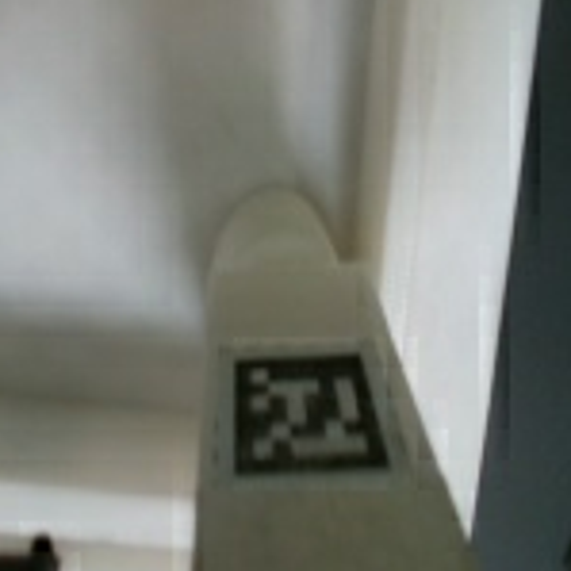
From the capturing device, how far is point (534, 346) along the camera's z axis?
166 millimetres

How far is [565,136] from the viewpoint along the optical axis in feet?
0.515

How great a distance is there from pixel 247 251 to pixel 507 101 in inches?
2.25

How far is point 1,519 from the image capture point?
0.433 ft

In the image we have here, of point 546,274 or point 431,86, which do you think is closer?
point 431,86

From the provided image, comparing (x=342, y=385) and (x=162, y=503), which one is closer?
(x=342, y=385)

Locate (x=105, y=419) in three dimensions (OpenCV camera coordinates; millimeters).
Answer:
(-44, 18, 147)

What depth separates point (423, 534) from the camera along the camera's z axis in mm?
70

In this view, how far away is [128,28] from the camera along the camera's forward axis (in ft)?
0.443

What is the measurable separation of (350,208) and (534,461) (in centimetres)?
7.0

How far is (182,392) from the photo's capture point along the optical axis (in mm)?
151

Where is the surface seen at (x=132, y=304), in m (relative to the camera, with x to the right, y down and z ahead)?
(-0.037, 0.003, 0.146)

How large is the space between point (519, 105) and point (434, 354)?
33 millimetres

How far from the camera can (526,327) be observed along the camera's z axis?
165mm

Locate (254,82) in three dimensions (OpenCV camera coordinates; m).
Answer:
(-0.007, -0.027, 0.141)

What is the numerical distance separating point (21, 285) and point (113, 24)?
0.041m

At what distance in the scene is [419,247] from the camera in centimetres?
12.7

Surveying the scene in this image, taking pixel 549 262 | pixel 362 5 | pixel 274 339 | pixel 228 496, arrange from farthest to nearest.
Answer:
pixel 549 262 > pixel 362 5 > pixel 274 339 > pixel 228 496

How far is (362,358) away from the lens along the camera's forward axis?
0.315 ft

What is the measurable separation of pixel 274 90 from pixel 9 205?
2.47 inches

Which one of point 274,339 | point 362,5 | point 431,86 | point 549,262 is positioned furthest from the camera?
point 549,262
